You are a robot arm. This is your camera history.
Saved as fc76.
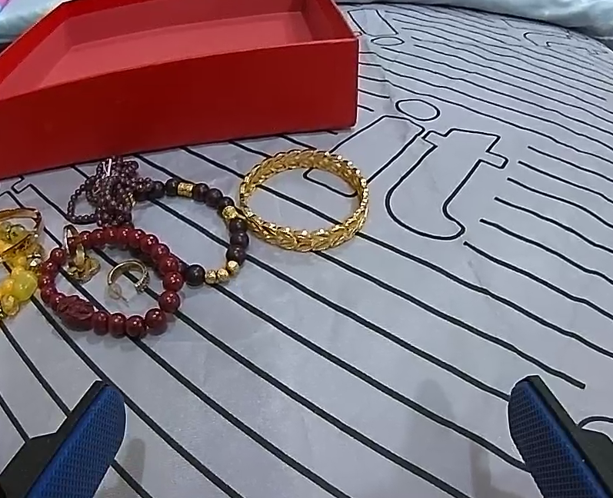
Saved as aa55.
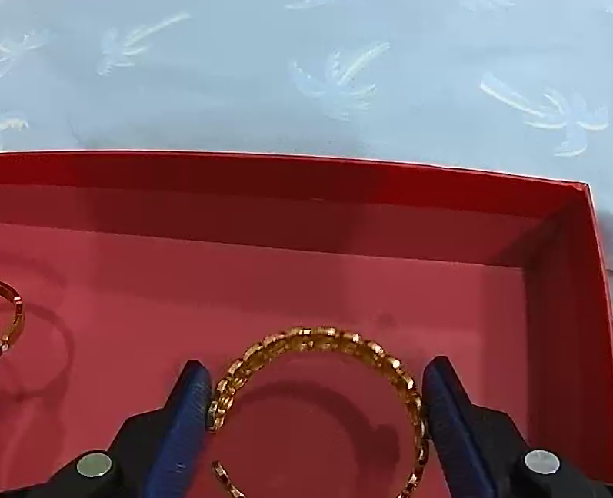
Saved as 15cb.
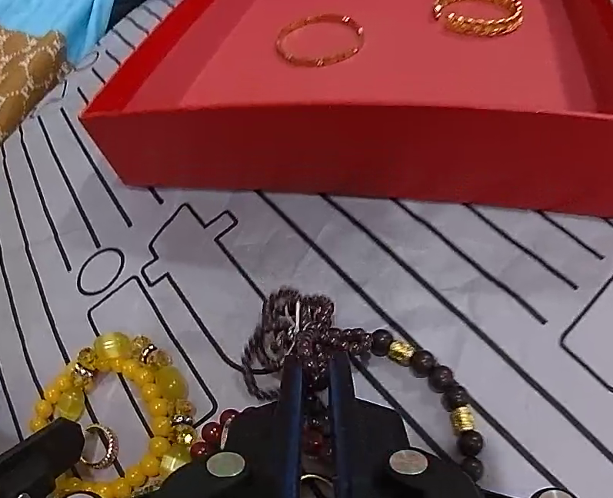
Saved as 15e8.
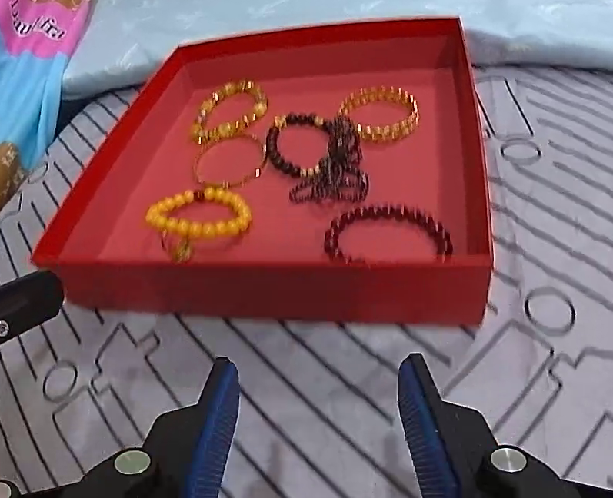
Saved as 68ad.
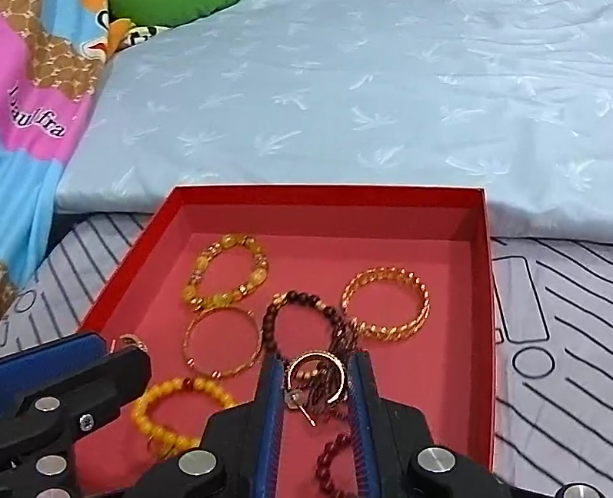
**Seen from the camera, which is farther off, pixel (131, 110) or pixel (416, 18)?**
pixel (416, 18)

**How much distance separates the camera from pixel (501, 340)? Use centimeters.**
about 26.9 centimeters

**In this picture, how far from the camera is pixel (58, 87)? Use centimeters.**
about 54.4 centimeters

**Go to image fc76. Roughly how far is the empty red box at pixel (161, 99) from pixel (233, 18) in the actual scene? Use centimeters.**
about 23.5 centimeters

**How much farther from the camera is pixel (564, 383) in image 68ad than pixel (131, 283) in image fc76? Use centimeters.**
5.6 centimeters

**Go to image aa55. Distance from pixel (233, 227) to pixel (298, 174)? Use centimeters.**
about 3.7 centimeters

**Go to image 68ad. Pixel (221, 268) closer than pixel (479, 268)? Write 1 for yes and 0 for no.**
0

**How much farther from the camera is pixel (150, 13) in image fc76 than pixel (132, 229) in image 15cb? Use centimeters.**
17.7 centimeters

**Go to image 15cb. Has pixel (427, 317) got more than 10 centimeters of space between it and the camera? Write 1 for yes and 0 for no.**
1

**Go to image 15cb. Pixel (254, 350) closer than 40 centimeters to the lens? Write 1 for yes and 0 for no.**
1

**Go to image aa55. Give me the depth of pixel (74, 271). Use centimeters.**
about 17.4 centimeters

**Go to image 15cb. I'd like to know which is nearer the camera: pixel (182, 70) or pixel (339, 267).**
pixel (339, 267)

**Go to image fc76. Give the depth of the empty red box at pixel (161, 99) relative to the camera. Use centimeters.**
about 22.1 centimeters

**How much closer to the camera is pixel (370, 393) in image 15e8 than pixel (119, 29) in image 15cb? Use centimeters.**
16.8 centimeters

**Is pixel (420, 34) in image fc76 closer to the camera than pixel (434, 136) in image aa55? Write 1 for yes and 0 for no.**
0

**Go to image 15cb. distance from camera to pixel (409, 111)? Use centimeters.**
about 14.8 centimeters

